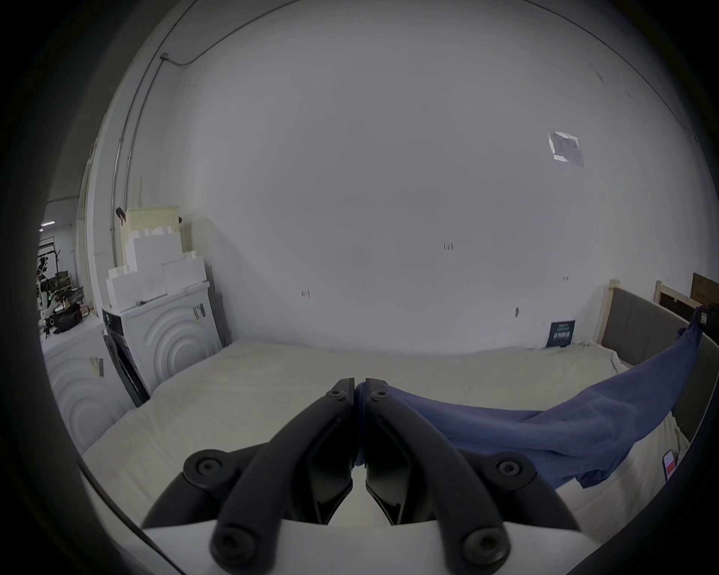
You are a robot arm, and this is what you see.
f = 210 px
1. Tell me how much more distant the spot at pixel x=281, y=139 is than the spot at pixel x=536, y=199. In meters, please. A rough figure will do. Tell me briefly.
About 0.19 metres.
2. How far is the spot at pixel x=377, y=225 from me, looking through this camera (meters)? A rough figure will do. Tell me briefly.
Looks like 0.84 metres.
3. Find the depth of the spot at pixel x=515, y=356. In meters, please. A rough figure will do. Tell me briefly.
0.73 metres or so.
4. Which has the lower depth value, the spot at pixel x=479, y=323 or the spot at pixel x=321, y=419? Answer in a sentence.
That's the spot at pixel x=321, y=419.
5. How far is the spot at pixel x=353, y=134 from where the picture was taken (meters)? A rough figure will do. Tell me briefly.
Looks like 0.76 metres.
